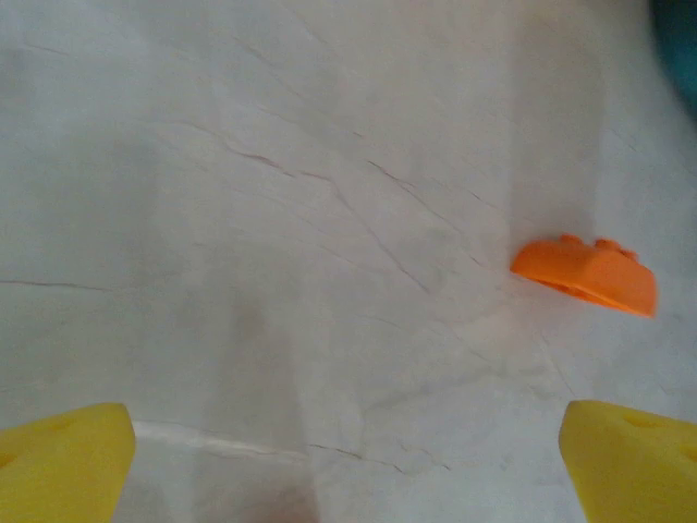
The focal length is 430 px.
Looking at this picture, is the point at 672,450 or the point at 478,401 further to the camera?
the point at 478,401

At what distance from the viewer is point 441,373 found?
0.174 metres

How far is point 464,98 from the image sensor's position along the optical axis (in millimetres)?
156

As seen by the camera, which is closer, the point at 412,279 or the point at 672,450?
the point at 672,450

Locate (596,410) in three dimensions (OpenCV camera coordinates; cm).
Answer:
(4.9, 2.9, 8.2)

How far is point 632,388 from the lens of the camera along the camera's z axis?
254 millimetres

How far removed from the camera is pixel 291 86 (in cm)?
12.5

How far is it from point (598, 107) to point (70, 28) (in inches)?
8.10

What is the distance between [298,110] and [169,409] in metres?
0.095

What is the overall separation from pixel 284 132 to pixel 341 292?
5.5 centimetres

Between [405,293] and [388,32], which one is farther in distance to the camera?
[405,293]

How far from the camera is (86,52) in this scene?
10.0cm

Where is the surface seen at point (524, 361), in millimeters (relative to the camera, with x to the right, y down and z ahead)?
(85, 46, 199)

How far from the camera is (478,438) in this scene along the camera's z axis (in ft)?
0.632

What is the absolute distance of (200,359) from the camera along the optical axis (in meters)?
0.125

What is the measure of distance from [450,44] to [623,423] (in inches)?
5.08

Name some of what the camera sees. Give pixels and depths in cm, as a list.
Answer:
- curved orange lego (588,272): 15.8 cm

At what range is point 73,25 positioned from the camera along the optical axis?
3.85 inches
